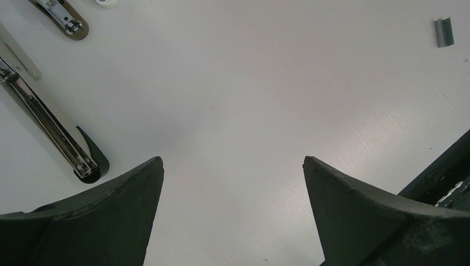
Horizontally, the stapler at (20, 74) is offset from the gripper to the left.
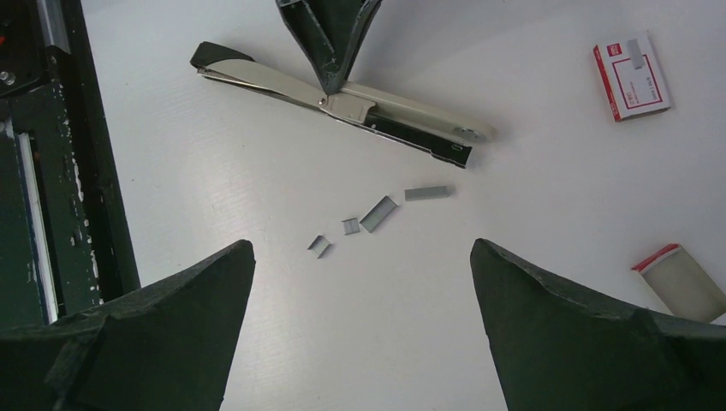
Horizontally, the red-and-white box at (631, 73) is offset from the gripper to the right.
